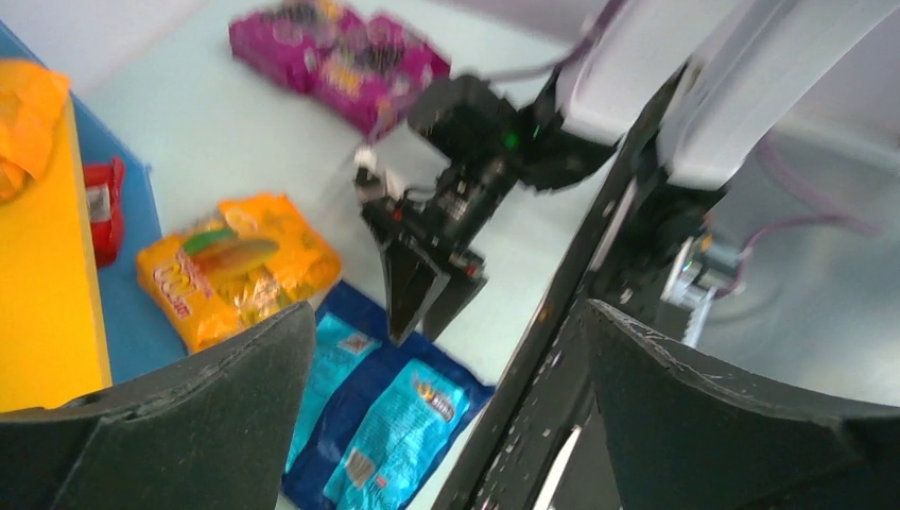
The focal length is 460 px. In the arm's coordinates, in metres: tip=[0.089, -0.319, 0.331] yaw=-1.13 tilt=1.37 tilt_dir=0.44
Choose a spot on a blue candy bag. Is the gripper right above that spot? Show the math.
Blue candy bag: at (395, 398)
Going straight down, the gripper lands at: (454, 430)
Gap right in the picture: about -0.053 m
Gap up in the picture: about 0.025 m
Picture right, in the arm's axes = (cos(yaw), sin(yaw)) = (cos(-1.13), sin(-1.13)) = (0.427, -0.904)
Picture up, in the arm's axes = (-sin(yaw), cos(yaw)) = (0.904, 0.427)
Move = gap right * picture right + gap up * picture up = -0.053 * (0.427, -0.904) + 0.025 * (0.904, 0.427) = (0.000, 0.059) m
Target = tip + move = (0.089, -0.319) + (0.000, 0.059) = (0.089, -0.260) m
Distance to move = sqrt(0.000^2 + 0.059^2) = 0.059 m
Lined up (within 0.02 m)? 0.059 >= 0.02, so no
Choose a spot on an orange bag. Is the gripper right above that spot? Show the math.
Orange bag: at (226, 271)
Going straight down, the gripper lands at: (454, 430)
Gap right in the picture: about -0.222 m
Gap up in the picture: about 0.143 m
Picture right, in the arm's axes = (cos(yaw), sin(yaw)) = (cos(-1.13), sin(-1.13)) = (0.427, -0.904)
Picture up, in the arm's axes = (-sin(yaw), cos(yaw)) = (0.904, 0.427)
Move = gap right * picture right + gap up * picture up = -0.222 * (0.427, -0.904) + 0.143 * (0.904, 0.427) = (0.034, 0.262) m
Target = tip + move = (0.089, -0.319) + (0.034, 0.262) = (0.123, -0.057) m
Distance to move = sqrt(0.034^2 + 0.262^2) = 0.264 m
Lined up (within 0.02 m)? 0.264 >= 0.02, so no
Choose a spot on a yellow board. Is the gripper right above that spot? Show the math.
Yellow board: at (54, 360)
Going straight down, the gripper lands at: (454, 430)
Gap right in the picture: about -0.289 m
Gap up in the picture: about 0.035 m
Picture right, in the arm's axes = (cos(yaw), sin(yaw)) = (cos(-1.13), sin(-1.13)) = (0.427, -0.904)
Picture up, in the arm's axes = (-sin(yaw), cos(yaw)) = (0.904, 0.427)
Move = gap right * picture right + gap up * picture up = -0.289 * (0.427, -0.904) + 0.035 * (0.904, 0.427) = (-0.092, 0.276) m
Target = tip + move = (0.089, -0.319) + (-0.092, 0.276) = (-0.003, -0.043) m
Distance to move = sqrt((-0.092)^2 + 0.276^2) = 0.291 m
Lined up (within 0.02 m)? 0.291 >= 0.02, so no
